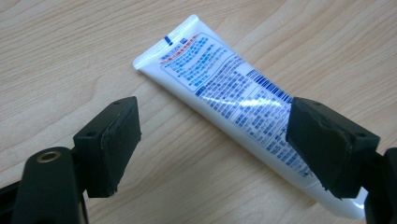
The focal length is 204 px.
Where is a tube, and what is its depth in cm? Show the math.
Position in the image: (234, 102)
Edge pixels: (243, 146), (283, 92)
Span in the image = sqrt((283 - 243)^2 + (146 - 92)^2) = 67 px
Physical span ≈ 4.0 cm
Distance = focal length * physical span / span in the image = 204 * 4.0 / 67 = 12.2 cm
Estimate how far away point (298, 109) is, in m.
0.089
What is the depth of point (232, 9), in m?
0.169
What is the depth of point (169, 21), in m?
0.161
